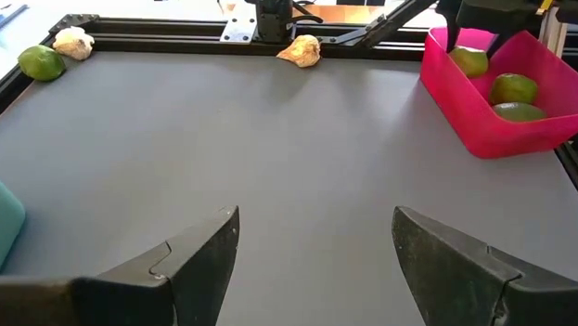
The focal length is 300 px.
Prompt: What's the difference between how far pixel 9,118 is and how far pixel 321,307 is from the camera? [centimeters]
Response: 15.0

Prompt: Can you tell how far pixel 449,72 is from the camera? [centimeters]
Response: 35.5

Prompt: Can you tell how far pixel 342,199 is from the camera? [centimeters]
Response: 31.6

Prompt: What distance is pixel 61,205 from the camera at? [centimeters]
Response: 31.9

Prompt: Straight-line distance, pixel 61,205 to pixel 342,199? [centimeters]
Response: 30.1

